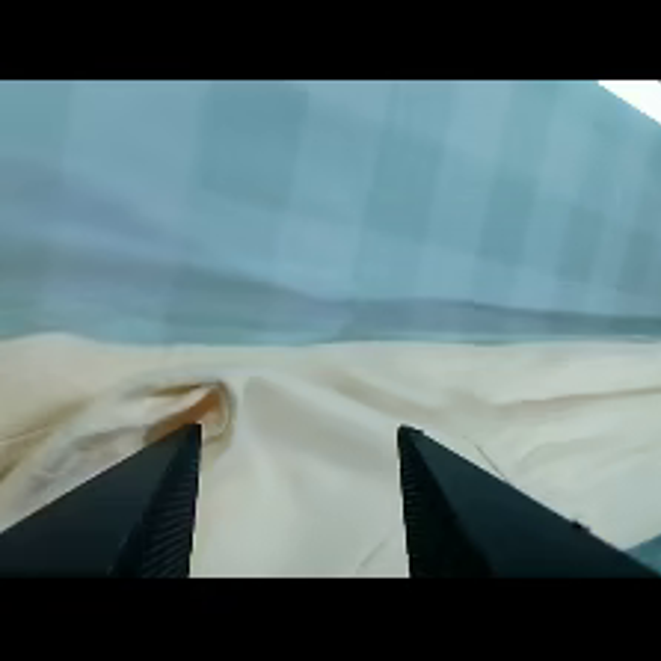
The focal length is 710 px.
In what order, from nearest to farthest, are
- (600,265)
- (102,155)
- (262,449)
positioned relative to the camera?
(102,155)
(262,449)
(600,265)

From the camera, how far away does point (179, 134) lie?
20.4cm

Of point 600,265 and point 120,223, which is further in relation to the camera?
point 600,265

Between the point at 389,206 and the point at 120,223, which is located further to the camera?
the point at 389,206

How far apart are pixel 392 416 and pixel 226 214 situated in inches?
5.05

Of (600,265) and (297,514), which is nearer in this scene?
(297,514)

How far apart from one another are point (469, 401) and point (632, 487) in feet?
0.77

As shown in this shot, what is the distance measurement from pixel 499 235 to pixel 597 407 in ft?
0.56

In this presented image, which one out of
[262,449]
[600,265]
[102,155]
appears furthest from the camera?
[600,265]

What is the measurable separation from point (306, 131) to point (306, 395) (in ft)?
0.32

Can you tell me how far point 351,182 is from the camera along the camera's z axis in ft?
0.84

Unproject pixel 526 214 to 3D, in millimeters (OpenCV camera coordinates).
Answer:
(93, -55, 344)

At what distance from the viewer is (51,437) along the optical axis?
0.664 feet

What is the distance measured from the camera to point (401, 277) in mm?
289

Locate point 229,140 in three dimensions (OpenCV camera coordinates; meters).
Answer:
(-0.031, -0.058, 0.217)

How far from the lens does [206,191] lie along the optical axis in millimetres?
215

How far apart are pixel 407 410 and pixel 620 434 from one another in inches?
9.23

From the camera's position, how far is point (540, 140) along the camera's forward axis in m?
0.33

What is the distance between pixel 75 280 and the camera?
7.79 inches

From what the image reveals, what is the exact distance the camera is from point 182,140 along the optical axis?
0.21 m

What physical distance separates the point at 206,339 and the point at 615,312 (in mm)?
295

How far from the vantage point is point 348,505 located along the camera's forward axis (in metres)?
0.30

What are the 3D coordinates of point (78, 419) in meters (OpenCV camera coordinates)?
(-0.074, 0.026, 0.206)
